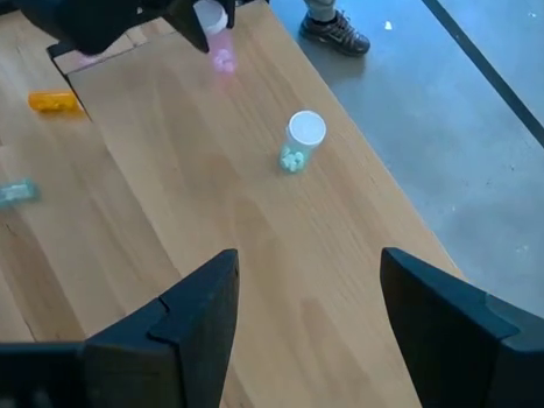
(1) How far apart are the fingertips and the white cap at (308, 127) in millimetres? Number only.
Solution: 170
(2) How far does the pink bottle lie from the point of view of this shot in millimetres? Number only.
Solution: 326
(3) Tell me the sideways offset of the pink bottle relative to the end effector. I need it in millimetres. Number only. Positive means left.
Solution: +73
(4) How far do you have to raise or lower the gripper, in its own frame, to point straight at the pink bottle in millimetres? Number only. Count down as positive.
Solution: -94
